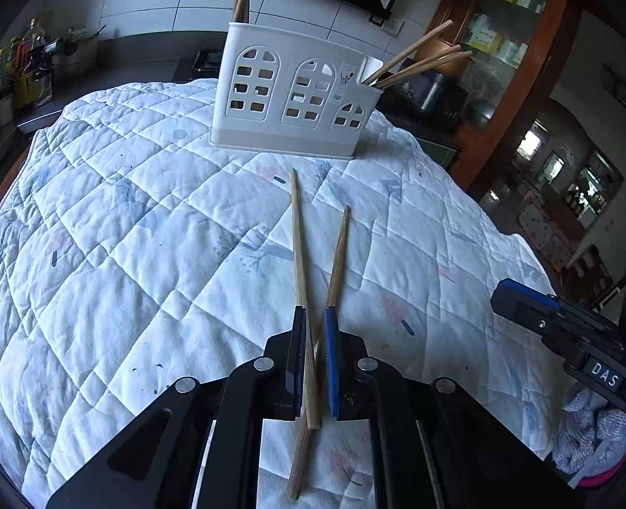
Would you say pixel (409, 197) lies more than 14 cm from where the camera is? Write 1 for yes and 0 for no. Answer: 1
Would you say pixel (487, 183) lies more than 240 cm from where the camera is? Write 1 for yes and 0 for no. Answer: 0
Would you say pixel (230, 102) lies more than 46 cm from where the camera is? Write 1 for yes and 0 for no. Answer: 0
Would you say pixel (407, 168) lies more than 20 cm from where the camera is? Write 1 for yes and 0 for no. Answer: 1
